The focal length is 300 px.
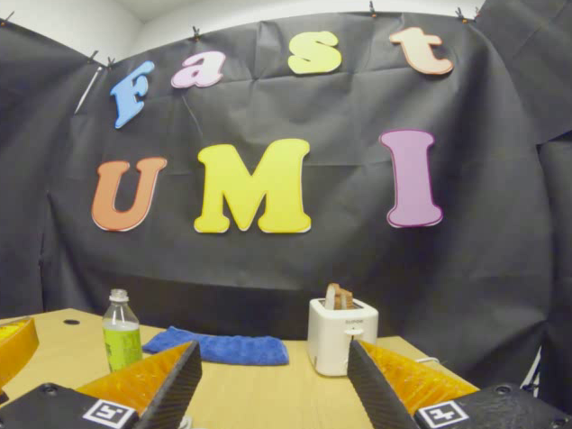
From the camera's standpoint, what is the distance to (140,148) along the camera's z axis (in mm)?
990

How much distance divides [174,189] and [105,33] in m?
2.002

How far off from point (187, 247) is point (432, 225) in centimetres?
71.9

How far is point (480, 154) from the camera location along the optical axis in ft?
2.284

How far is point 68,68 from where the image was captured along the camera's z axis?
1.021 metres

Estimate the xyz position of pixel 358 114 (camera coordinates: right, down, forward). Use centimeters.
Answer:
(23.4, -36.4, 84.6)

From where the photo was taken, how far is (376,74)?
86.3 centimetres

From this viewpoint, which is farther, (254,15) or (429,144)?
(254,15)

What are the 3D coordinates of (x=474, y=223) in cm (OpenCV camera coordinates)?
(52.3, 2.4, 67.4)

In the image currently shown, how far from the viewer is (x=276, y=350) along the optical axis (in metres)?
0.642

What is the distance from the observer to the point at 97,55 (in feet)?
3.946

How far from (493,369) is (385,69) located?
3.795 feet

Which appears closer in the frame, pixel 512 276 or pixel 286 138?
pixel 512 276

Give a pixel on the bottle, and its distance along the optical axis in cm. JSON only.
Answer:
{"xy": [121, 333], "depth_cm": 34.4}

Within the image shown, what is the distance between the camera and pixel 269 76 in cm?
97.2

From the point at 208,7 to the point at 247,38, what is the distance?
4.456ft

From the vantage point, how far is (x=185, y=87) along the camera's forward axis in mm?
1027

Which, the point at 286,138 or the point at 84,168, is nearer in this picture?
the point at 286,138
